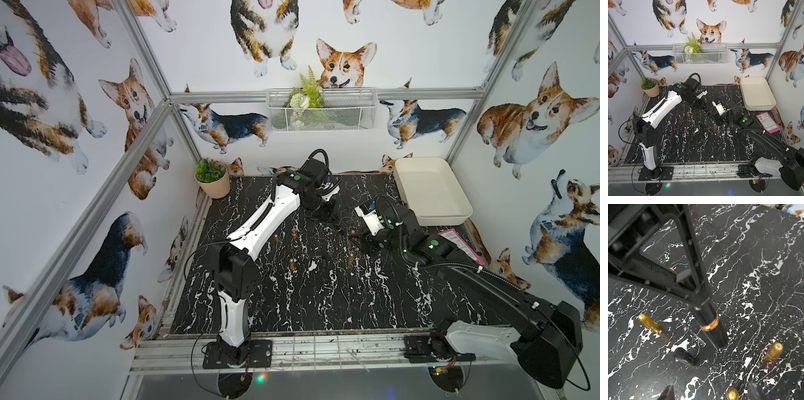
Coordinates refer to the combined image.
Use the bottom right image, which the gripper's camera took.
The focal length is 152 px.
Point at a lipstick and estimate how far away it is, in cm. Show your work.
Pixel: (712, 326)
Endpoints: (701, 329), (719, 318)
Apparent size = √((719 − 701)² + (329 − 318)²) = 21 px
Physical size ≈ 1.8 cm
Distance from the camera = focal length × physical size ÷ apparent size = 152 × 1.8 ÷ 21 = 13.0 cm
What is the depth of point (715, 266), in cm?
41.7
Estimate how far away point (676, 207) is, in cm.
7.3
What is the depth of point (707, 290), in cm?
11.2
